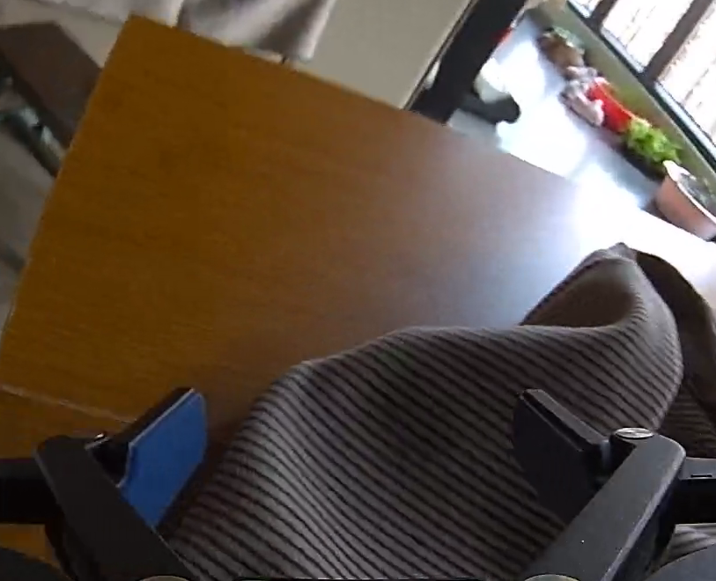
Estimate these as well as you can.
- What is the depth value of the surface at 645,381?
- 196 millimetres.
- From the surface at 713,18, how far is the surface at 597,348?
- 3214 millimetres.
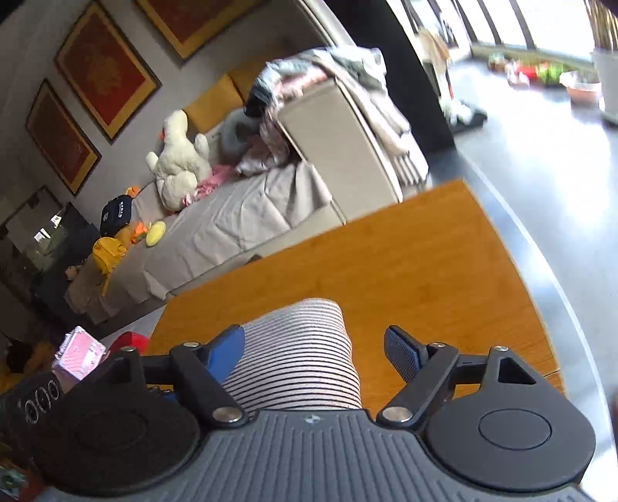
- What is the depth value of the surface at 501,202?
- 945 millimetres.
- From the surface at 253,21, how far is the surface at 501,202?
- 1605 millimetres.
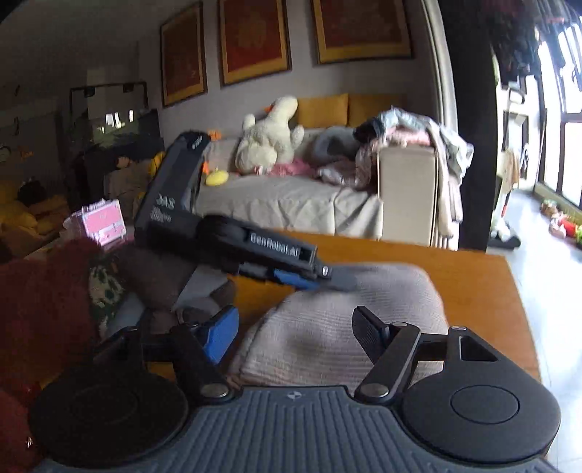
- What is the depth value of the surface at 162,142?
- 2644 millimetres.
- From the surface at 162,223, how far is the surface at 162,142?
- 3067 millimetres.
